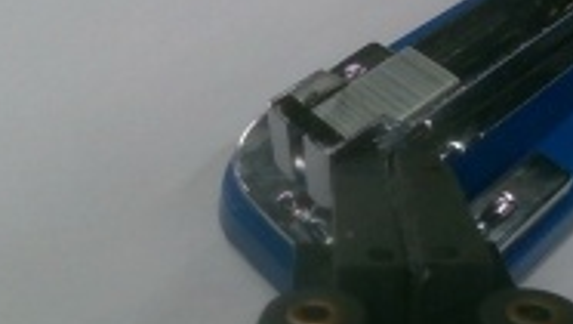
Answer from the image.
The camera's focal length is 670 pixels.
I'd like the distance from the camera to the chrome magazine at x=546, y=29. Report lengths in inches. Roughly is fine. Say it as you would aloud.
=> five inches
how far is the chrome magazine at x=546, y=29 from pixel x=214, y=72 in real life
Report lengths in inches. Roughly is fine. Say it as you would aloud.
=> three inches
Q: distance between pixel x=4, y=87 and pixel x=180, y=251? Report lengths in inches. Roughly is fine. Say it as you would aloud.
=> three inches
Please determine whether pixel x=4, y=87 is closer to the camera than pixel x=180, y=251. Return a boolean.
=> false
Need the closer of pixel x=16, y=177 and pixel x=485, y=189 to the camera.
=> pixel x=485, y=189
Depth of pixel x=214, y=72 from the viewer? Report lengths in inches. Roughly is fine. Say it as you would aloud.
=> seven inches
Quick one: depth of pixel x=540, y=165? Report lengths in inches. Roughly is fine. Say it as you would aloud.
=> five inches
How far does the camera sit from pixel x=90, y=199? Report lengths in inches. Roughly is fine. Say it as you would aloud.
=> six inches
